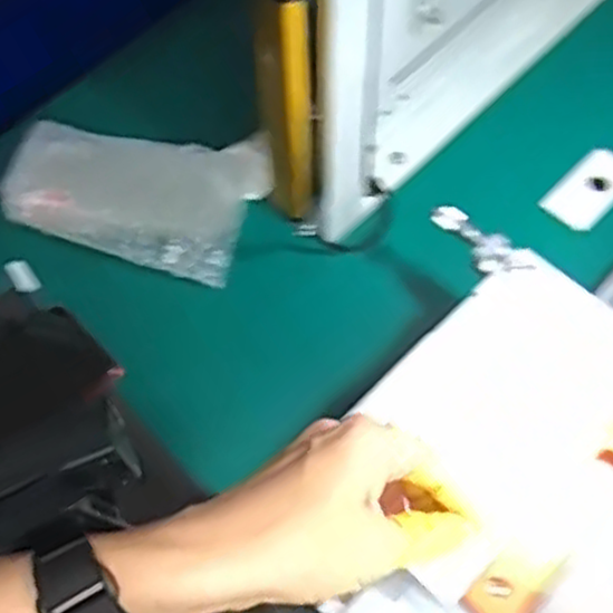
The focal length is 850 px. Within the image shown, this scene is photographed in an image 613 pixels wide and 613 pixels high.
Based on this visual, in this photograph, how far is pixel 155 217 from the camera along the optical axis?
0.629 m

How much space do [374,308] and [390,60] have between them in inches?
7.30

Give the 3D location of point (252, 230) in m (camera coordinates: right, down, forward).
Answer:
(-0.042, -0.060, 0.663)

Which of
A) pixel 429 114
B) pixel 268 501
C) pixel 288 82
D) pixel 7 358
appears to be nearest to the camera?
pixel 268 501

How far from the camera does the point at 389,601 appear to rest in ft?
1.566

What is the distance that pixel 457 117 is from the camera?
0.717 meters

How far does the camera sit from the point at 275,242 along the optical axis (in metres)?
0.661

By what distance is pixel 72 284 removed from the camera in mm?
658

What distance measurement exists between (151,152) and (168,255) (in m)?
0.080

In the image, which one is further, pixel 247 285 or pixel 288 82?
pixel 247 285

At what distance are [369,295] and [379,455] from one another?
318mm

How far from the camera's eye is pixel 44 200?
0.651 m

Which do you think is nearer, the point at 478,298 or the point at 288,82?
the point at 288,82

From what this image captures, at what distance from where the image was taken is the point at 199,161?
2.114ft

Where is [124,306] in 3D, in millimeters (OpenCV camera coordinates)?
(-141, 0, 657)

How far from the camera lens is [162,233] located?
63.3 centimetres

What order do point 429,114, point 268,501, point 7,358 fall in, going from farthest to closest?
point 429,114 > point 7,358 > point 268,501

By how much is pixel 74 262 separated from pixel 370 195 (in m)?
0.238

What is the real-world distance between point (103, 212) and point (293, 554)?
396 mm

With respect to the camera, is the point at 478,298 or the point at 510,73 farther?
the point at 510,73

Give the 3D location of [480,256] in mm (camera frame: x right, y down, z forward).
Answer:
(110, -32, 536)

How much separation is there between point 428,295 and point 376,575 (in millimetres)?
342

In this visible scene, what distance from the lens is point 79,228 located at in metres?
0.646
